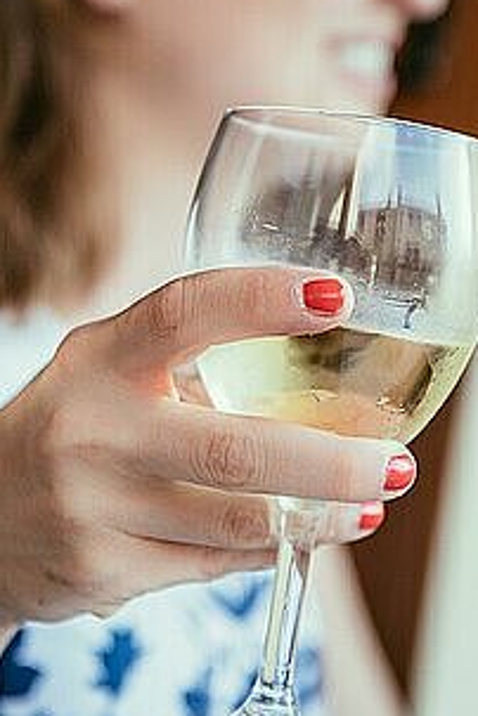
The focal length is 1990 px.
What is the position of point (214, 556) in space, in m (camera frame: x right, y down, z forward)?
(-0.01, 0.08, 0.81)

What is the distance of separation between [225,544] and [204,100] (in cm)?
77

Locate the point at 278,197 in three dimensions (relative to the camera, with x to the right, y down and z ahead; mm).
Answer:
(14, -59, 728)

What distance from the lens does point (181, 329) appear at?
0.71 meters

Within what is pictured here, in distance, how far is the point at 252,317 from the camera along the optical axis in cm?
69

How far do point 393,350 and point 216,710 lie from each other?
616mm

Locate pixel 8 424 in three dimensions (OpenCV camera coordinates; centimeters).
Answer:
(-9, 3, 78)

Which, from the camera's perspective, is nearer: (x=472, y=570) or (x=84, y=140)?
(x=84, y=140)

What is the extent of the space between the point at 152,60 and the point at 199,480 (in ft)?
2.70

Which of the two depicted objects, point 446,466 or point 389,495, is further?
point 446,466

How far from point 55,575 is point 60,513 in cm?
4

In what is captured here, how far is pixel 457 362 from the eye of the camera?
769mm

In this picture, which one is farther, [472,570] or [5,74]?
[472,570]

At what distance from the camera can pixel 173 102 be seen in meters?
1.49

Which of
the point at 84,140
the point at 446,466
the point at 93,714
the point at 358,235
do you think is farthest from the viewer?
the point at 446,466

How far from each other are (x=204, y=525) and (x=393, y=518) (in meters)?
1.27

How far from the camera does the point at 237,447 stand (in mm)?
714

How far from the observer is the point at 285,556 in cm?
78

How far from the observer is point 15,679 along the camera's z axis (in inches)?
48.3

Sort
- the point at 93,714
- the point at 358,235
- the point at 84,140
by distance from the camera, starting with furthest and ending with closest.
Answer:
the point at 84,140 > the point at 93,714 > the point at 358,235

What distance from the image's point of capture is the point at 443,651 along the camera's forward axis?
87.2 inches

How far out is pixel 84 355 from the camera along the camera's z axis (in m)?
0.75

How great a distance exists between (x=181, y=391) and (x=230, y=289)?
0.09 metres
